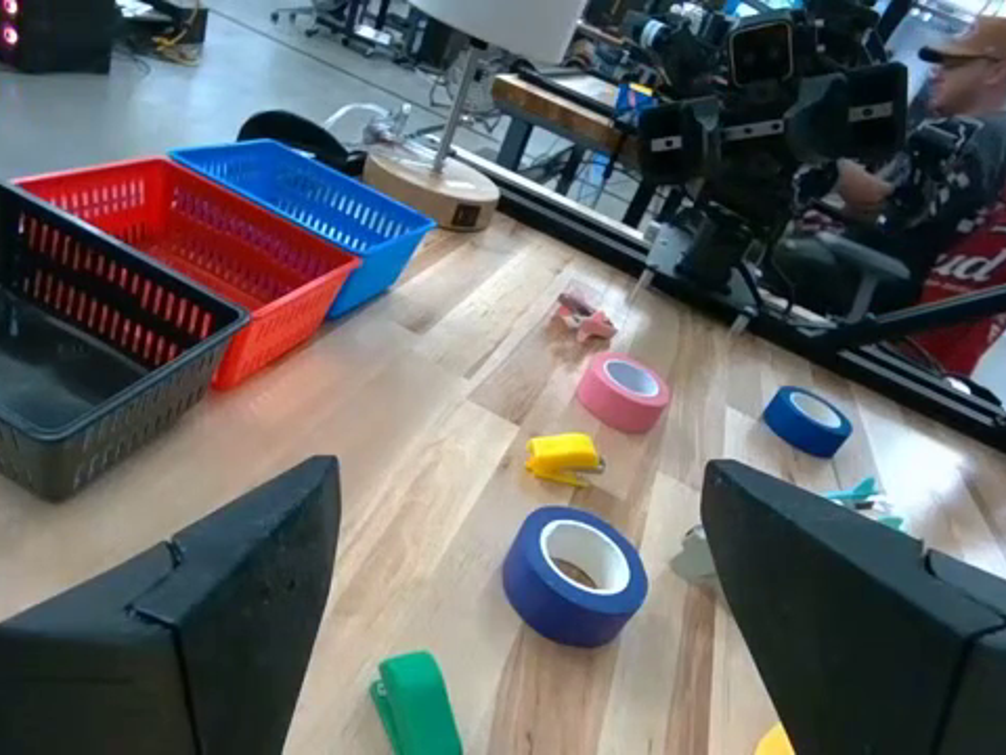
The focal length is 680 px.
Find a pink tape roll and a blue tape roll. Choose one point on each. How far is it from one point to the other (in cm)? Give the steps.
Pink tape roll: at (623, 389), depth ≈ 45.6 cm
Blue tape roll: at (573, 611), depth ≈ 28.5 cm
Offset in the image plane ≈ 11.1 cm
Depth offset = 45.6 - 28.5 = 17.1 cm
Distance = √(offset in the image plane² + depth offset²) = √(11.1² + 17.1²) = 20.4 cm
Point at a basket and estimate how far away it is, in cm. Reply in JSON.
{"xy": [1, 321], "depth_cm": 33.9}
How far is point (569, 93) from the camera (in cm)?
189.6
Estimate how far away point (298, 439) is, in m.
0.346
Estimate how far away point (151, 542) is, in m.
0.266
